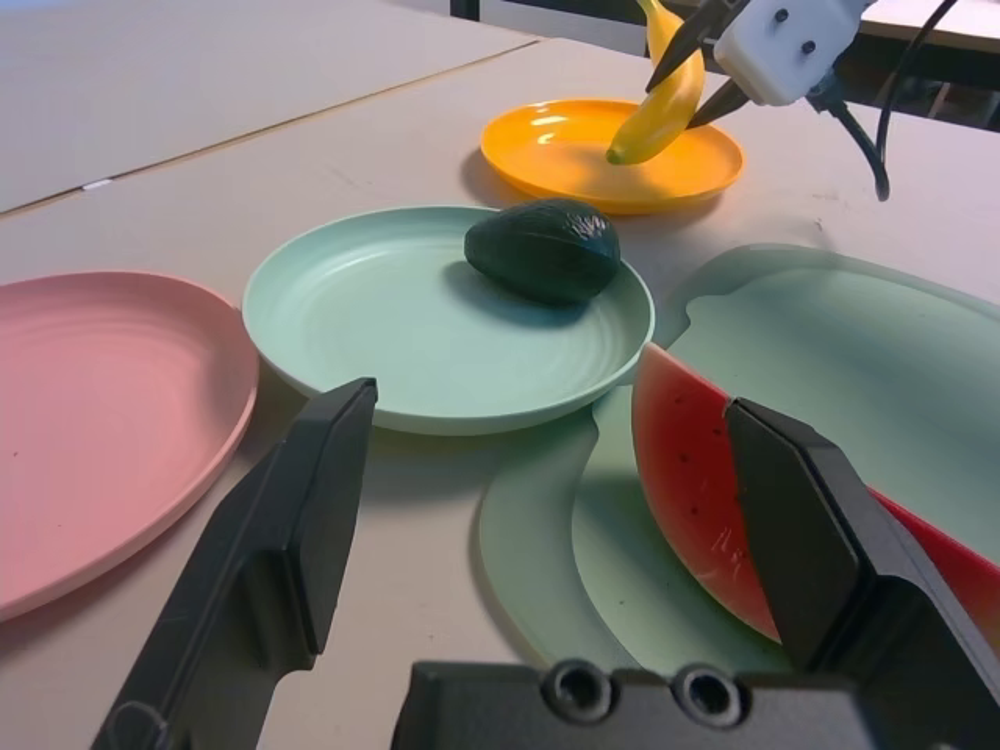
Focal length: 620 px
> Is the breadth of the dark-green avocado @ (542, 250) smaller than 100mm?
Yes.
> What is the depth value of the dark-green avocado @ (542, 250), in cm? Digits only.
30.3
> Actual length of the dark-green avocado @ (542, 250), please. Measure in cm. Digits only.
8.2
